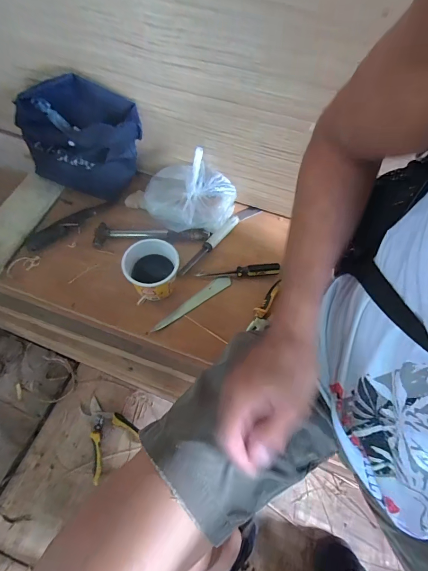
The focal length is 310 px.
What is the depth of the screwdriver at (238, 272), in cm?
61.4
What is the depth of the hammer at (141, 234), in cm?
64.7
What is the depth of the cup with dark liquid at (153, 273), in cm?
57.4
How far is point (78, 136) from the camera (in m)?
0.59
